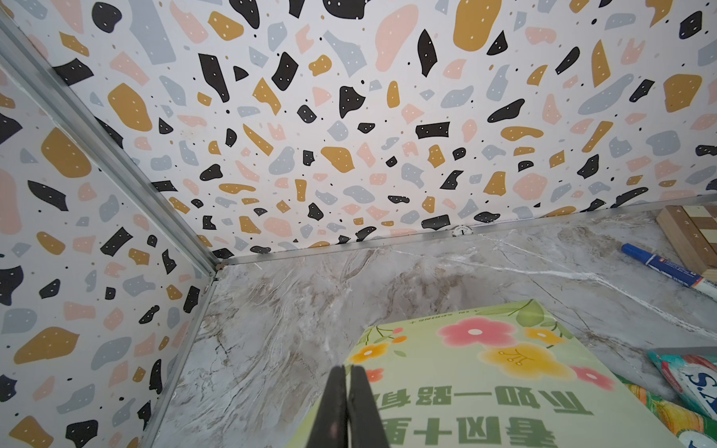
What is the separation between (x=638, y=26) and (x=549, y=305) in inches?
13.98

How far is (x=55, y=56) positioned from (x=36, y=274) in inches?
10.74

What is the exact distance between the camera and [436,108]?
1.334 ft

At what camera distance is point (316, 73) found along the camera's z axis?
1.219 feet

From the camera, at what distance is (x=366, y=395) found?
7.8 cm

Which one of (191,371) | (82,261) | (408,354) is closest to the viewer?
(408,354)

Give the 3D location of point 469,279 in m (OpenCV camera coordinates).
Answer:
(0.191, 0.091, 0.463)

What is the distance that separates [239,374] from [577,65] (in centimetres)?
65.3

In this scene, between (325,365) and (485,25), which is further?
(325,365)

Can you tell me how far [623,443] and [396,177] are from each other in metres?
0.406

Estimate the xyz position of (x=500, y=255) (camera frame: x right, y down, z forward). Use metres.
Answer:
(0.255, 0.054, 0.483)

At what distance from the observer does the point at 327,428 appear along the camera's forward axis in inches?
2.63

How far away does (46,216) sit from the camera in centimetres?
35.5

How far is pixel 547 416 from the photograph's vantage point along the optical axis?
0.474ft

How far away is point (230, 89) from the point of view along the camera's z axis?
0.382m

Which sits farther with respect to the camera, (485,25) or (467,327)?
(485,25)

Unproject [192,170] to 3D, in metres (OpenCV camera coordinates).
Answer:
(-0.297, -0.089, 0.471)

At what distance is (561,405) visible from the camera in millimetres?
150

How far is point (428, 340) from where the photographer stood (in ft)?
0.821

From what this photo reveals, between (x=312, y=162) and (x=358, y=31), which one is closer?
(x=358, y=31)

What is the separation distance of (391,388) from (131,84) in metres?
0.493

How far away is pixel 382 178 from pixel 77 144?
48.4cm

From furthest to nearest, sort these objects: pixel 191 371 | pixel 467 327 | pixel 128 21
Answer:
1. pixel 191 371
2. pixel 128 21
3. pixel 467 327
